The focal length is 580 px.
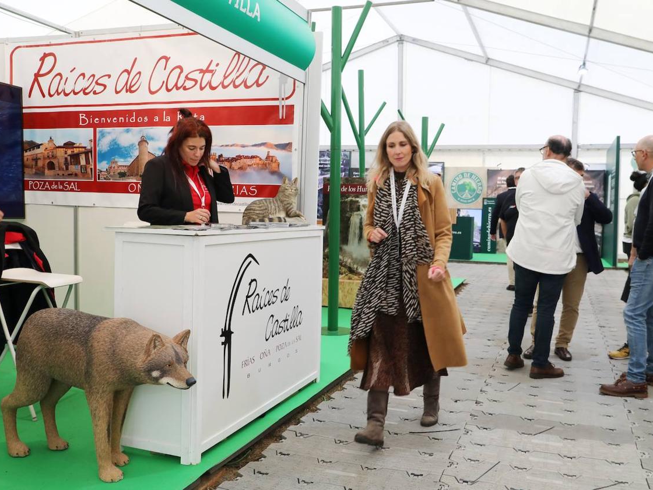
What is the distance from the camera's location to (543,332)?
3788mm

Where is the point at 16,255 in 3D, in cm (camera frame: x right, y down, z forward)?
(-175, 6, 330)

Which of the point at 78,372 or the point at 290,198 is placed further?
the point at 290,198

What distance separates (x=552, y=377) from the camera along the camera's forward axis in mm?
3887

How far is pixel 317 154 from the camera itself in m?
4.17

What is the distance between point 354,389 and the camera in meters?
3.58

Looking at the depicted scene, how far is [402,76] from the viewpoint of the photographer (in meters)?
16.0

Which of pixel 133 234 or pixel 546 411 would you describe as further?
pixel 546 411

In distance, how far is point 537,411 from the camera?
3223mm

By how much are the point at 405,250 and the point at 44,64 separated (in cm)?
353

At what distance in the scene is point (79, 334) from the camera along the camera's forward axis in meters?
2.23

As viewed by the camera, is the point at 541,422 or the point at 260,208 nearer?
the point at 541,422

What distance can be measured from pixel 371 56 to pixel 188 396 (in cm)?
1528

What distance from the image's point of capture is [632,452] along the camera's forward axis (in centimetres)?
267

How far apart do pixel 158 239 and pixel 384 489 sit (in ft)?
4.36

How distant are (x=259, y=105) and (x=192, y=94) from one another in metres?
0.55

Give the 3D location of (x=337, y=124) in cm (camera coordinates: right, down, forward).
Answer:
(10, -103, 498)

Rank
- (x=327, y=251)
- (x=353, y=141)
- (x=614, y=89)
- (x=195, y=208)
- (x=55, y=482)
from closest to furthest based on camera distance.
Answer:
(x=55, y=482) < (x=195, y=208) < (x=327, y=251) < (x=614, y=89) < (x=353, y=141)

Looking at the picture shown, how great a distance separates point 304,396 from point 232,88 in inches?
89.1

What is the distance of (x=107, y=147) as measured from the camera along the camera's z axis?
4.50 metres

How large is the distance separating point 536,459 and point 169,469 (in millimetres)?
1568

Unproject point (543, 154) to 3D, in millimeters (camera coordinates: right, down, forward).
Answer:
(1507, -627, 4031)

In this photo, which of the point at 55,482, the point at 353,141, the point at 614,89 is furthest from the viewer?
the point at 353,141
